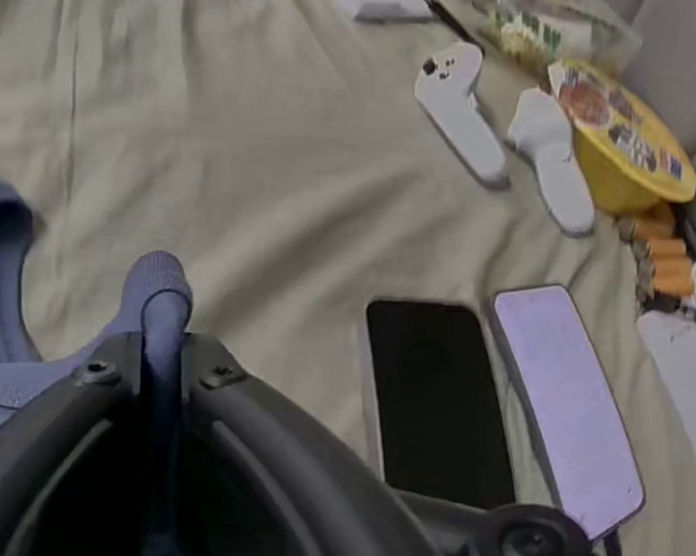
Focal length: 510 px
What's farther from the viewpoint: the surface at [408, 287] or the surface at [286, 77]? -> The surface at [286, 77]
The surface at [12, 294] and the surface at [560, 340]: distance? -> 12.3 inches
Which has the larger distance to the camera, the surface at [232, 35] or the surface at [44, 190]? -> The surface at [232, 35]
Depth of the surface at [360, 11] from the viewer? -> 18.4 inches
